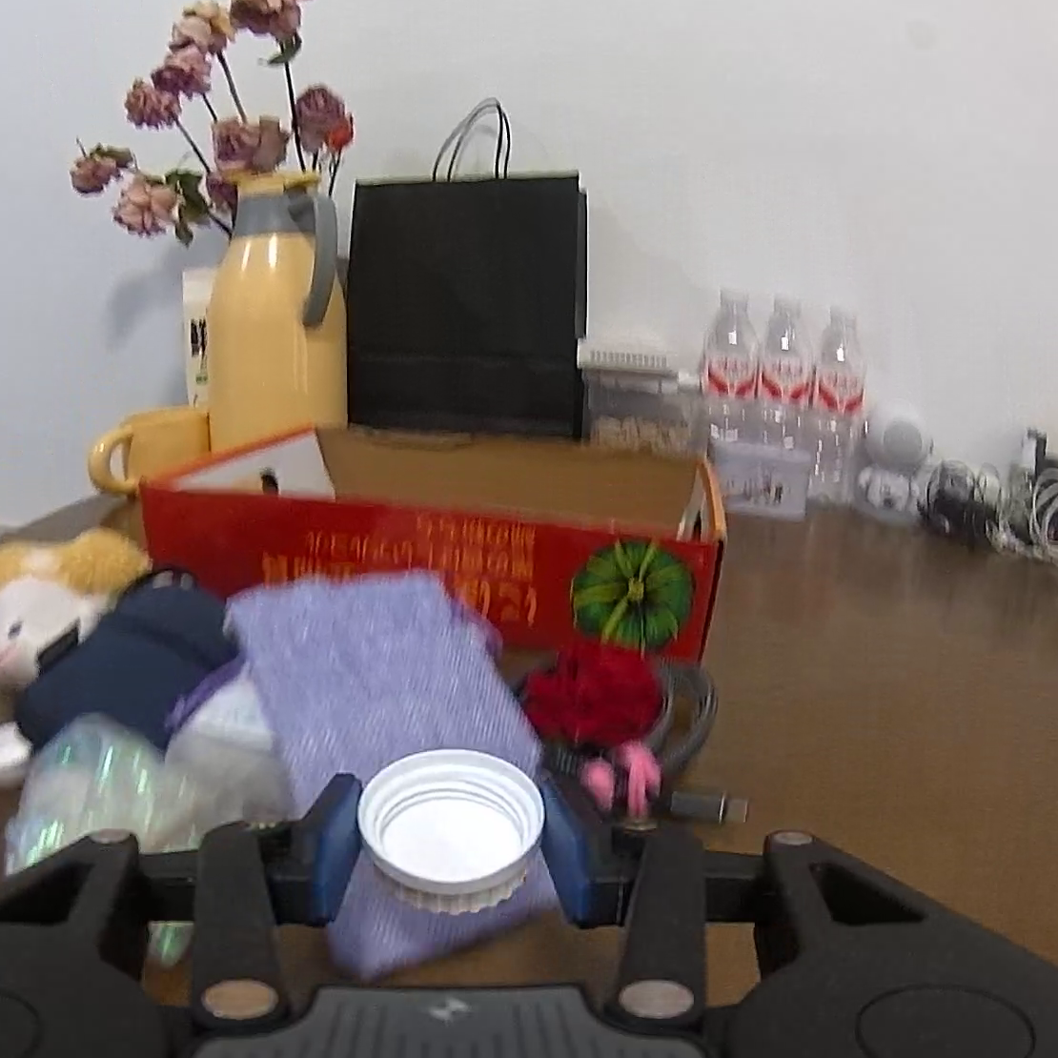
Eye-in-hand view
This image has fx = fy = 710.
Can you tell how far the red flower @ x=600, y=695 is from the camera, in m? Close to 0.26 m.
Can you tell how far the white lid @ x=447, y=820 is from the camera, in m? Close to 0.13 m.
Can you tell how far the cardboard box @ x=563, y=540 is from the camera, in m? Close to 0.33 m.
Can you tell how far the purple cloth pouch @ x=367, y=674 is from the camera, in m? Close to 0.24 m.
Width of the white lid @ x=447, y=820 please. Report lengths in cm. Just about 3 cm.
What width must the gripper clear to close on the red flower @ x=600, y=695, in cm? About 5 cm.
